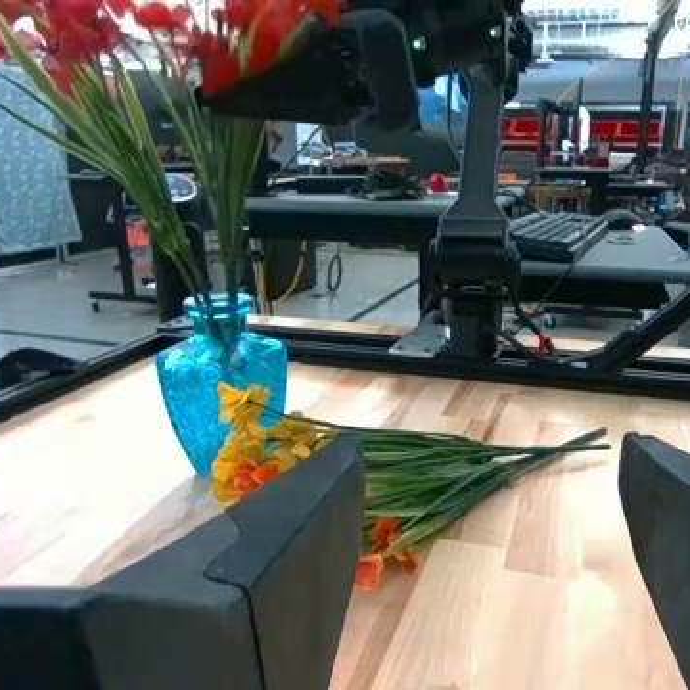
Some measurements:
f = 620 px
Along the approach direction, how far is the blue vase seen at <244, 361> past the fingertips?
300 millimetres
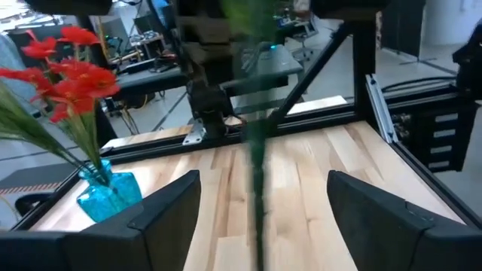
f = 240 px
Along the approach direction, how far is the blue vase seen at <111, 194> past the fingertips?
225 millimetres
